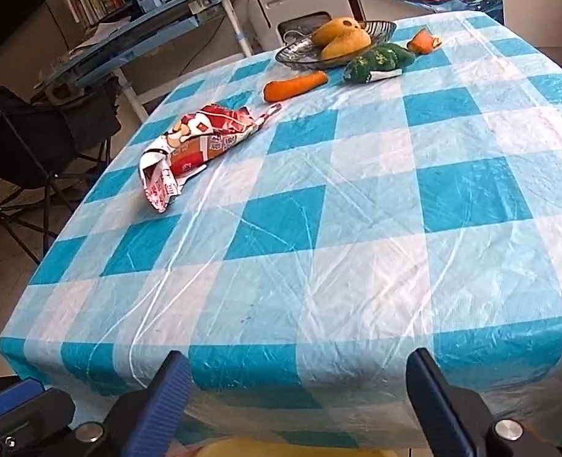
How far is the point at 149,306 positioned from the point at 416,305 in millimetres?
144

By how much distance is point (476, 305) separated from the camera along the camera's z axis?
129 mm

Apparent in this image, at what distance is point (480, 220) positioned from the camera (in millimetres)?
160

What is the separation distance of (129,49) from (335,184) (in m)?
1.192

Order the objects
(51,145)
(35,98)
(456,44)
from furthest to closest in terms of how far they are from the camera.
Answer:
(35,98) → (51,145) → (456,44)

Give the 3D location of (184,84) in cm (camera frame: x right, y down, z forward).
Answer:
(-15.7, -23.6, 56.7)

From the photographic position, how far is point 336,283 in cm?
16.5

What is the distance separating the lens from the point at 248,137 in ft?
1.068

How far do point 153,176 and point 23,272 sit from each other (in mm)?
1569

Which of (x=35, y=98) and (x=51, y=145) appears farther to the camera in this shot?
(x=35, y=98)

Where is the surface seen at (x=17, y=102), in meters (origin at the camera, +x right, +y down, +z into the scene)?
(-0.741, -0.373, 0.825)

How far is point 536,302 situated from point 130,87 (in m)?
1.712

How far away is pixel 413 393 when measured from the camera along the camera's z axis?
99 millimetres

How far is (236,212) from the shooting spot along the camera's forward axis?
24.3 centimetres

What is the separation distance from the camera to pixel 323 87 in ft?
1.177

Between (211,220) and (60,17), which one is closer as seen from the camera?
(211,220)

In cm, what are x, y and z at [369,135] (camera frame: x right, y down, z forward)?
(6.1, -6.6, 25.5)

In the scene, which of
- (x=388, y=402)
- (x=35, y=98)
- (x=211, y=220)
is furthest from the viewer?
(x=35, y=98)

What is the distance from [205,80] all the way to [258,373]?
49.2 cm

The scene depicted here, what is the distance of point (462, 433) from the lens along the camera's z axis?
0.222 ft

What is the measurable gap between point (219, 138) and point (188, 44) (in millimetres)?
1449

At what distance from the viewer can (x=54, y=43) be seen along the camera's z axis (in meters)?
1.548

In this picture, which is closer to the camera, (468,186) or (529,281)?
(529,281)
